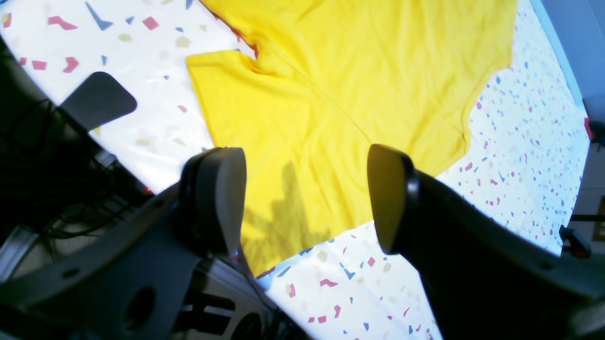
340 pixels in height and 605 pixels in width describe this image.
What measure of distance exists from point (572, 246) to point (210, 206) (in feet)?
2.417

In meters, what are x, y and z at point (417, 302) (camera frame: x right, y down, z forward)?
(0.142, 0.165, 0.322)

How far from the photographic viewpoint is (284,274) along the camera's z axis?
240 mm

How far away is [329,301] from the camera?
0.261 m

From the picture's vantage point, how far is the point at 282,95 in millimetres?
249

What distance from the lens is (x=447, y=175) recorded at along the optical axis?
36.6cm

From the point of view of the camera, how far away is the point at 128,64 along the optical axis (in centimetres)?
19.8

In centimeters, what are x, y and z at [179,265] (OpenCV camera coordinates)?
(-3.8, 2.9, 7.8)

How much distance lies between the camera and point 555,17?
594 millimetres

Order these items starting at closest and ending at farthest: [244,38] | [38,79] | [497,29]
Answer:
[38,79]
[244,38]
[497,29]

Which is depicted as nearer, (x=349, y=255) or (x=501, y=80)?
(x=349, y=255)

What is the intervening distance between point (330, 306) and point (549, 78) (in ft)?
2.204

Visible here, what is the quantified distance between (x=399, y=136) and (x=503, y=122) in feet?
0.863

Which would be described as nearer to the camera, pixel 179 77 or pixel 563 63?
pixel 179 77

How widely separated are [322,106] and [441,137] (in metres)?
0.192

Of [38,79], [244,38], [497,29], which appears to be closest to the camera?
[38,79]

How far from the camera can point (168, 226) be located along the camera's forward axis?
7.3 cm

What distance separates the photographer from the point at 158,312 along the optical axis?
0.227ft

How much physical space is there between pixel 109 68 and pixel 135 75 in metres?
0.017

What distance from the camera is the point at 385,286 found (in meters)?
0.299

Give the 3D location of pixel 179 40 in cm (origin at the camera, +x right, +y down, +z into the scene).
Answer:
(-10.4, -10.9, 21.6)

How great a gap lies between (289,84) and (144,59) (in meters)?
0.122

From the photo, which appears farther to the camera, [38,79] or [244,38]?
[244,38]
